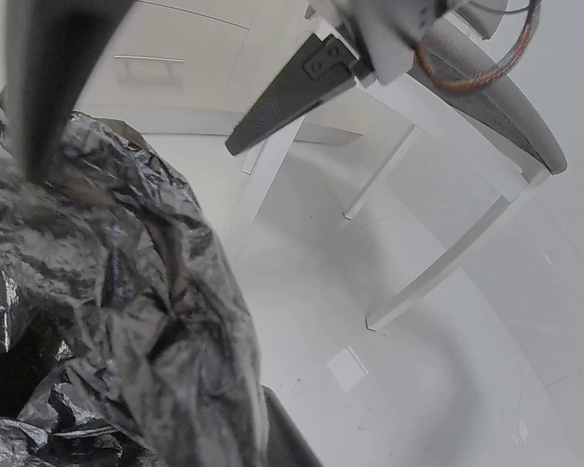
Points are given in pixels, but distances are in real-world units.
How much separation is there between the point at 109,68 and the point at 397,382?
868mm

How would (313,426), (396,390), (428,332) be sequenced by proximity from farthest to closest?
1. (428,332)
2. (396,390)
3. (313,426)

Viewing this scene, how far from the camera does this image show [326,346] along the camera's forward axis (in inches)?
18.03

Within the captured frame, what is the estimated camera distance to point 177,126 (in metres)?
0.684

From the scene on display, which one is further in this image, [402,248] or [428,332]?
[402,248]

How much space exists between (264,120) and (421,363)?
62.9 centimetres

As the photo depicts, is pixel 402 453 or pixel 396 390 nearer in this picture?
pixel 402 453

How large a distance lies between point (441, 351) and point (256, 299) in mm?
512

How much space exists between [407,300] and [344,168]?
766 millimetres

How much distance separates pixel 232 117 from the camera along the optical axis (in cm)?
76.7

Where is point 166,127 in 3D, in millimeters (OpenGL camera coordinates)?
(-344, 306, -665)

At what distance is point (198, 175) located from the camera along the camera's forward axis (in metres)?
0.615

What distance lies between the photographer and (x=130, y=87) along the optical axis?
0.472 meters

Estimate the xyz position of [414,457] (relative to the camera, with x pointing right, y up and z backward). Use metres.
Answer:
(0.245, -0.401, -0.377)

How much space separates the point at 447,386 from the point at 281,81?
2.334 ft

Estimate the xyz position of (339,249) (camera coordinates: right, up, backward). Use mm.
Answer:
(122, -41, -683)

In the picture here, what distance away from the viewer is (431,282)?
43.1 centimetres

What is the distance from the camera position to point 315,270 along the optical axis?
0.584 metres

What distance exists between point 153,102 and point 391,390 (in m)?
0.812

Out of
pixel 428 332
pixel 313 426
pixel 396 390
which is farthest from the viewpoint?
pixel 428 332

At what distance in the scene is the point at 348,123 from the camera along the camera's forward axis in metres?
1.123

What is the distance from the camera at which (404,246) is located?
2.926 feet

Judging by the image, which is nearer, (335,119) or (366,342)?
(366,342)
